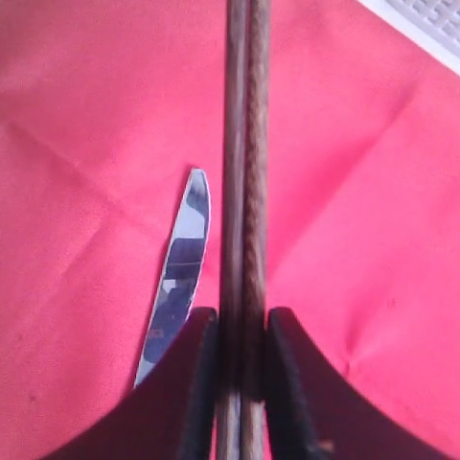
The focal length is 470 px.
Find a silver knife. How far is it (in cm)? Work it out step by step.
Pixel: (181, 268)
Edge pixels: (160, 276), (196, 285)
Apparent span = sqrt((196 - 160)^2 + (285 - 276)^2) = 37 px
Physical span: about 1.7 cm
Depth = focal length * physical span / apparent span = 470 * 1.7 / 37 = 21.6 cm
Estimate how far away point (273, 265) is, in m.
0.22
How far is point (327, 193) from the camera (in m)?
0.22
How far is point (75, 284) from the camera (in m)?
0.21
